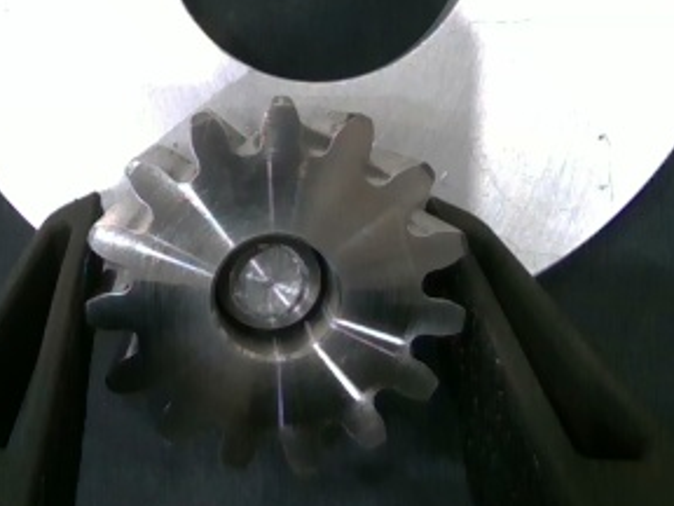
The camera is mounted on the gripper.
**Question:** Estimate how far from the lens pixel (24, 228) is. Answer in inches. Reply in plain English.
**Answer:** Looking through the camera, pixel (24, 228) is about 5.1 inches away.

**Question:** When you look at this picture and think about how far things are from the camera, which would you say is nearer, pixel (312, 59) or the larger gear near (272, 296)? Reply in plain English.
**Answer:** Out of pixel (312, 59) and the larger gear near (272, 296), closest to the camera is the larger gear near (272, 296).

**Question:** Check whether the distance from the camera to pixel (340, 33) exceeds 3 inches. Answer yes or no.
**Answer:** Yes

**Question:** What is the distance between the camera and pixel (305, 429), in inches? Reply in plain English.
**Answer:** As far as I can tell, pixel (305, 429) is 3.9 inches from the camera.

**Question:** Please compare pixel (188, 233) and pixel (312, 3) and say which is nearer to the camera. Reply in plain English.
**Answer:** Of pixel (312, 3) and pixel (188, 233), the one nearer the lens is pixel (188, 233).

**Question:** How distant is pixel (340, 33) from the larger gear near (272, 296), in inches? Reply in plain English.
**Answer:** The estimated distance from pixel (340, 33) to the larger gear near (272, 296) is 2.1 inches.

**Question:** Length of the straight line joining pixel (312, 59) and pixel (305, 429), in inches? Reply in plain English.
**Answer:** The direct distance between pixel (312, 59) and pixel (305, 429) works out to 2.5 inches.

